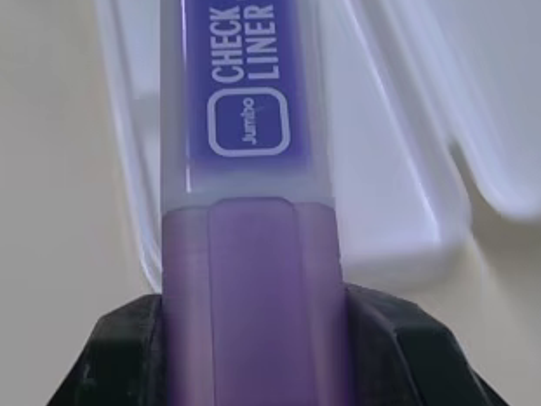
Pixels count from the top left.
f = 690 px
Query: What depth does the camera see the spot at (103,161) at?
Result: I'd estimate 19.5 cm.
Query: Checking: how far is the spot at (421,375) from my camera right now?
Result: Estimated at 7.1 cm.
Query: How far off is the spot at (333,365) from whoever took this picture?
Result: Close to 8.7 cm.
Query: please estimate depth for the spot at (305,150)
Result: The depth is 10.1 cm.
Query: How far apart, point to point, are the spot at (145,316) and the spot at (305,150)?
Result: It's about 3.3 cm.
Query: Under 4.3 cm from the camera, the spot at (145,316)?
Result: no
